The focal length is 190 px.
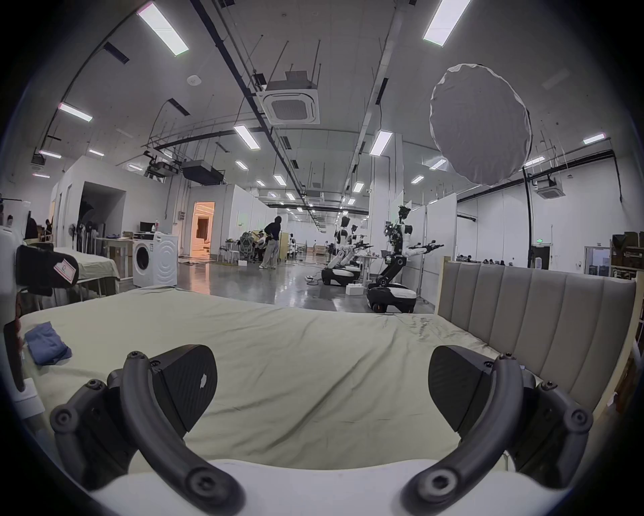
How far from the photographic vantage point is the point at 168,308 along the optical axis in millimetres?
734

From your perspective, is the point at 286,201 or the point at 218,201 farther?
the point at 286,201

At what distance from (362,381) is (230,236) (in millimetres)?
7606

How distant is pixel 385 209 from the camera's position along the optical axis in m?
6.179

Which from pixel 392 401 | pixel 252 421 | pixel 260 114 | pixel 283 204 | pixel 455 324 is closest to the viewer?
pixel 252 421

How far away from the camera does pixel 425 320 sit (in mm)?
948

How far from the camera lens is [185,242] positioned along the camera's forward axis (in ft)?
22.001

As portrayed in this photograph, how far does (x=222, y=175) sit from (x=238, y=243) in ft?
10.135

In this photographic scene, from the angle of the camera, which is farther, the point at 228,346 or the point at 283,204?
the point at 283,204

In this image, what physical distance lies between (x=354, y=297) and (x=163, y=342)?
318.6 cm

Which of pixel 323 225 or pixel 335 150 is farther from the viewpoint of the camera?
pixel 323 225

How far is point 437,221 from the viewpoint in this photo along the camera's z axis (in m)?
2.771

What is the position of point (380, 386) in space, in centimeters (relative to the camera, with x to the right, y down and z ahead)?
(15.8, 34.2, 42.4)

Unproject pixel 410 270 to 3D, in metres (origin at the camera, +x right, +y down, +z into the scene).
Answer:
(1.913, 0.267, 3.842)

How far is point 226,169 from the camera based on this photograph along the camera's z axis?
7.080m

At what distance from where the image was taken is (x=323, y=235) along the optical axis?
8.072 meters

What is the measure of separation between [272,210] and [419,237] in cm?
664.9

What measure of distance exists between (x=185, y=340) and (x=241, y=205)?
785.4 centimetres

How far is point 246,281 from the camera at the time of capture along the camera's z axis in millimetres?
4022

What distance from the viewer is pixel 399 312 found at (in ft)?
8.120

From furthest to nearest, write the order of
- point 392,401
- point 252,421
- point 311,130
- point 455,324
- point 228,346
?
1. point 311,130
2. point 455,324
3. point 228,346
4. point 392,401
5. point 252,421

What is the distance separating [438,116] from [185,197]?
8.912 meters

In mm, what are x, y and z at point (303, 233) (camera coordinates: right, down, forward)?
(-773, -1071, 8035)
